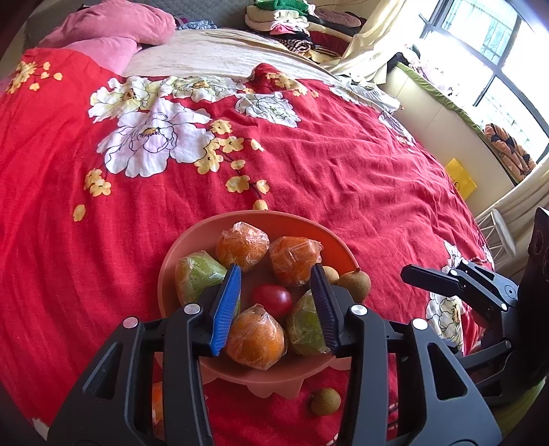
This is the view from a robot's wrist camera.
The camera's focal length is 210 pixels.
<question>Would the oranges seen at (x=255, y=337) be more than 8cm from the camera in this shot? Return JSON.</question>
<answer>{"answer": true}</answer>
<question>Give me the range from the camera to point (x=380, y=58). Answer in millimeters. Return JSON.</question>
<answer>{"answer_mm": 1085}</answer>
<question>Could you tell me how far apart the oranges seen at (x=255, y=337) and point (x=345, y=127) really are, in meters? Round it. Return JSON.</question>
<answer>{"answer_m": 0.35}</answer>
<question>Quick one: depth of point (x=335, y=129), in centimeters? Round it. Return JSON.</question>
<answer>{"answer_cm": 32}</answer>
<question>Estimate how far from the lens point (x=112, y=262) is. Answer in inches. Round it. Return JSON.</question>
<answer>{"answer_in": 5}</answer>
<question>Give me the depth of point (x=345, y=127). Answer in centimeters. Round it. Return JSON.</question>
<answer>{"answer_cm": 34}</answer>
